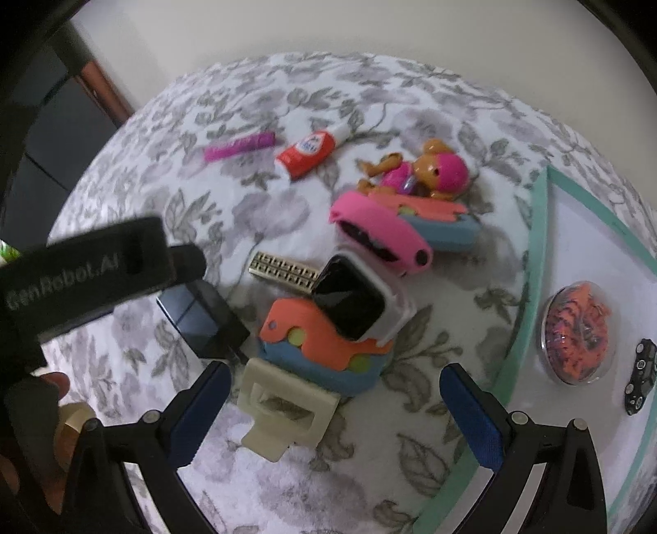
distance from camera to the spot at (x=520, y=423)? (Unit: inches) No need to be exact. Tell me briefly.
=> Approximately 2 inches.
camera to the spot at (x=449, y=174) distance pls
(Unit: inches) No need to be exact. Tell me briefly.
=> Its depth is about 6 inches.
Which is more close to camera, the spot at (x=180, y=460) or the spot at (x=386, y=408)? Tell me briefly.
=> Looks like the spot at (x=180, y=460).
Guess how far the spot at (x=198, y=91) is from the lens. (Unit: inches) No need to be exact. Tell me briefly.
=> Maybe 13 inches.
